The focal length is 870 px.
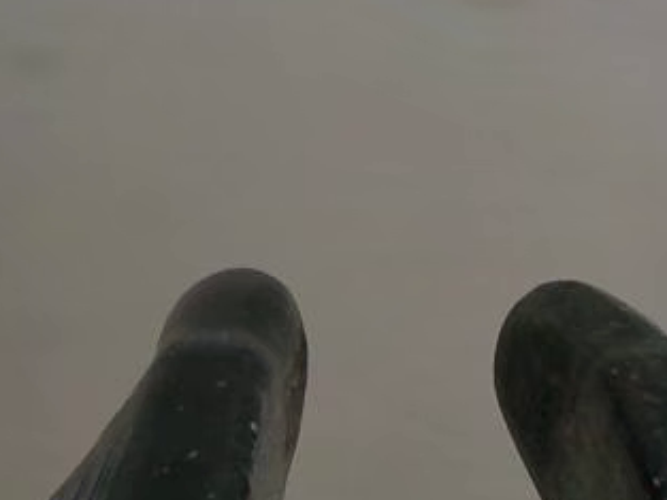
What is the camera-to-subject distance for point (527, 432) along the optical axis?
9.7 centimetres

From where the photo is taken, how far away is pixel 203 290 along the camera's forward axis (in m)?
0.09

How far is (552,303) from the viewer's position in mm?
94

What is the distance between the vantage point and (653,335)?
82 millimetres

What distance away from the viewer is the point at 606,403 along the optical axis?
0.07 m

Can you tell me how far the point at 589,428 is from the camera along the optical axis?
7.8cm

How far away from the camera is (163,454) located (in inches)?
2.46

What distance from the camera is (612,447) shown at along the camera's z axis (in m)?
0.07

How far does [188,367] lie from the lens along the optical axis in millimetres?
72
